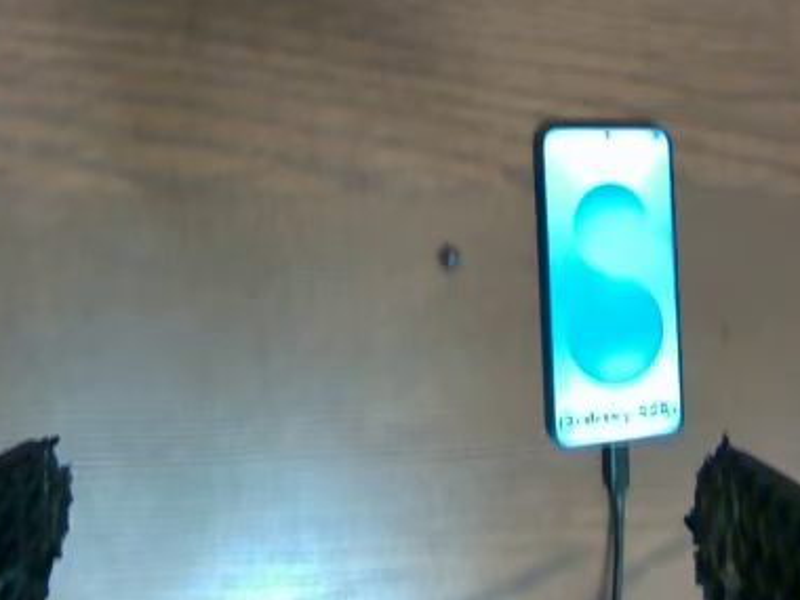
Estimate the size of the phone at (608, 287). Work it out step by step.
True span: about 16.2 cm
Edges: (601, 123), (615, 442)
Apparent span = sqrt((615 - 601)^2 + (442 - 123)^2) = 319 px
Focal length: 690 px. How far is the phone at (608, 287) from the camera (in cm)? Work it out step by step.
Depth = focal length * true span / apparent span = 690 * 16.2 / 319 = 35.0 cm
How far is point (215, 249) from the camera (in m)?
0.300
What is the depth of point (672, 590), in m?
0.358
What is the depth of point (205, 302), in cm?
29.8
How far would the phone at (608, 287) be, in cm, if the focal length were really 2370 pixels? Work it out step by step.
Depth = focal length * true span / apparent span = 2370 * 16.2 / 319 = 120.4 cm
